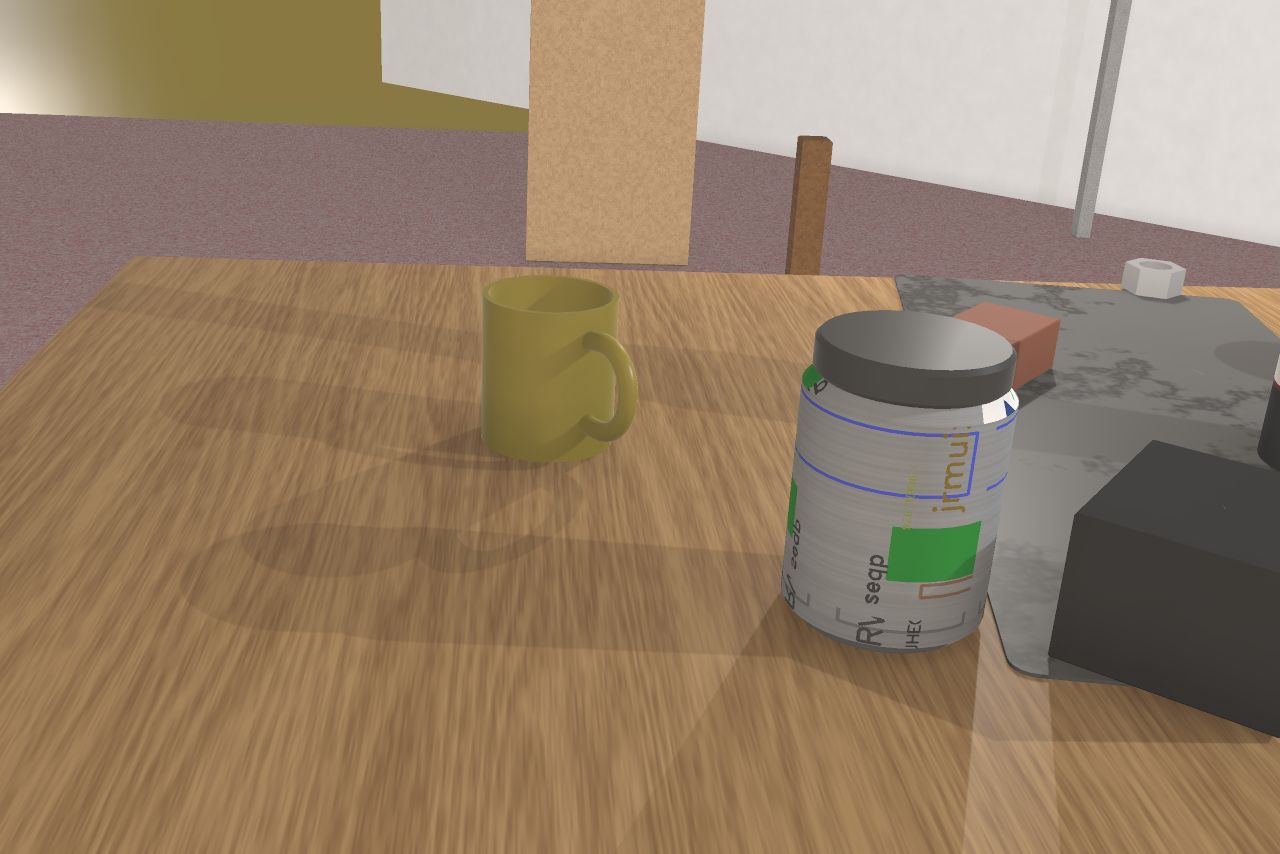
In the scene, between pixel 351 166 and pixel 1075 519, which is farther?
pixel 351 166

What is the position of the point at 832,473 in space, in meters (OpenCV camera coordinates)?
(0.072, 0.018, 0.511)

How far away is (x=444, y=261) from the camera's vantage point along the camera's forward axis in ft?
11.114

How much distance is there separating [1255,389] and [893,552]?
0.448 metres

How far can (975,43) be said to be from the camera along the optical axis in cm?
441.3

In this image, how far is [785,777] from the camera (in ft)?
1.489

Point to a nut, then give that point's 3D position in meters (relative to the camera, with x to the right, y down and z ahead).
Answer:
[1153, 278], at (0.388, -0.112, 1.027)

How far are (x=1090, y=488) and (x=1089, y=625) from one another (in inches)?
7.27

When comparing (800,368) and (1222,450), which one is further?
(800,368)

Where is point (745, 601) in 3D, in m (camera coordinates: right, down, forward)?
(0.044, 0.073, 0.564)

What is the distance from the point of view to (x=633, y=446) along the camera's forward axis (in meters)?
0.712

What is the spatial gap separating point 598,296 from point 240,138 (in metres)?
4.352

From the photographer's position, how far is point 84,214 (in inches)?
143.16

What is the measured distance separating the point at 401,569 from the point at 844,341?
0.210 meters

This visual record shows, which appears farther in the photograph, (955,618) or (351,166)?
(351,166)

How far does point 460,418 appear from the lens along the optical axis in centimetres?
73.6

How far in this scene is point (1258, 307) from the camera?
1027 mm

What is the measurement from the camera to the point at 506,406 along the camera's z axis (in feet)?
2.236
